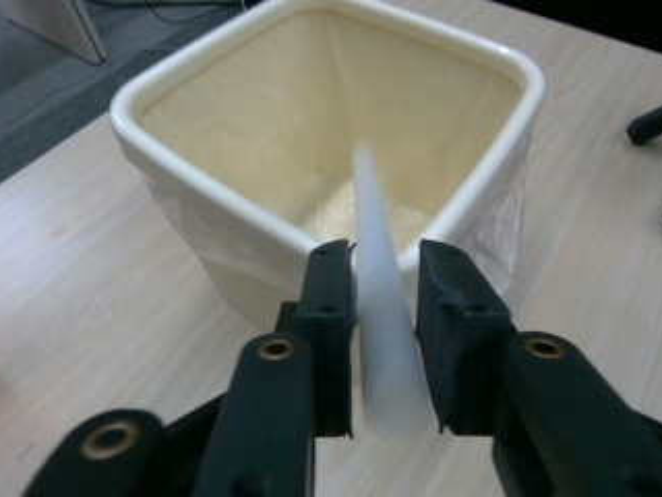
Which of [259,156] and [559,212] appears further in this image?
[559,212]

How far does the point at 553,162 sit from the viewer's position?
380 millimetres

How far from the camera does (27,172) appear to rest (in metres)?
0.394

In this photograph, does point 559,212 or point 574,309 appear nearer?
point 574,309

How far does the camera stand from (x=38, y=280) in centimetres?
33.1

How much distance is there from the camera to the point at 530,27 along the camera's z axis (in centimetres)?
49.2

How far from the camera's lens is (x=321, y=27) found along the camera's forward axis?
10.79 inches

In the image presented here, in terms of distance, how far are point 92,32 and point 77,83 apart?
0.587ft

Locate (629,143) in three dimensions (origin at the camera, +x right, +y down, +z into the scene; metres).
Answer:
(0.269, -0.094, 0.389)

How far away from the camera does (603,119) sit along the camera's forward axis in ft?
1.339

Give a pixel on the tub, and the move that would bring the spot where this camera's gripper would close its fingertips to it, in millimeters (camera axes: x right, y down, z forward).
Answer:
[226, 77], offset (-72, -101, 136)

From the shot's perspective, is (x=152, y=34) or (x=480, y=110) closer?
(x=480, y=110)

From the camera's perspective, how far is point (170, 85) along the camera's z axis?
0.218m

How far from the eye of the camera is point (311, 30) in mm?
273

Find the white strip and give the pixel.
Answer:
(383, 311)

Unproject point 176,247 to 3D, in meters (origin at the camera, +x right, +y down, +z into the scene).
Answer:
(-0.115, -0.001, 0.343)

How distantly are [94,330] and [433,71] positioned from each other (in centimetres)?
27.2

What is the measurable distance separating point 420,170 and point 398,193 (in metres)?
0.035

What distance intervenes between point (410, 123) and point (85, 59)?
5.604 feet
